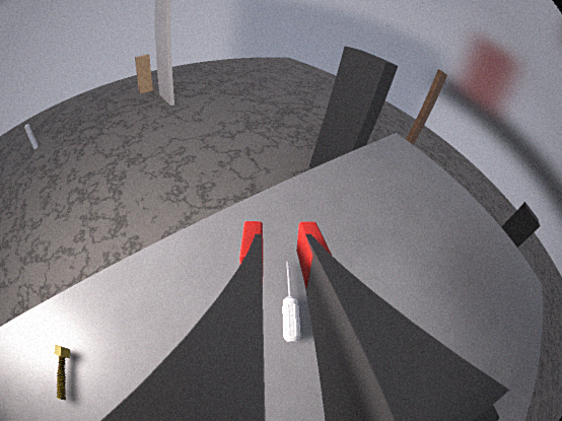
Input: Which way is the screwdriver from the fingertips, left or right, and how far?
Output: right by 0.022 metres
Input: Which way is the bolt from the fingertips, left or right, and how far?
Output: left by 0.223 metres
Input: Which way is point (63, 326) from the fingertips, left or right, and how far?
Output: left by 0.245 metres
